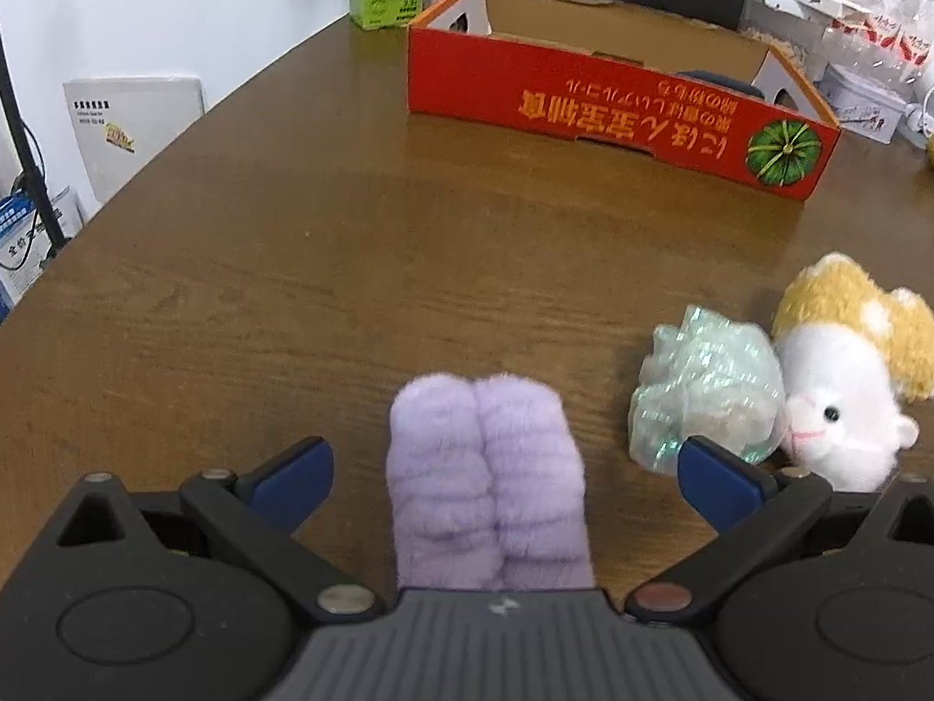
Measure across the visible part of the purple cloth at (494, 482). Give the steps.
True size: about 5.7 cm
Opposite edges: (389, 492), (583, 474)
Size in pixels = sqrt((583 - 389)^2 + (492 - 474)^2) = 195 px
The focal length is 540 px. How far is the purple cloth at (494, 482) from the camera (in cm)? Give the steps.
Depth = focal length * true size / size in pixels = 540 * 5.7 / 195 = 15.8 cm
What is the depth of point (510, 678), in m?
0.05
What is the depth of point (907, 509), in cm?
7.4
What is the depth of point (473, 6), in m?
0.48
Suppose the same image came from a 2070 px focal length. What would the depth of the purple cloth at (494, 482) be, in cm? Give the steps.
Depth = focal length * true size / size in pixels = 2070 * 5.7 / 195 = 60.5 cm
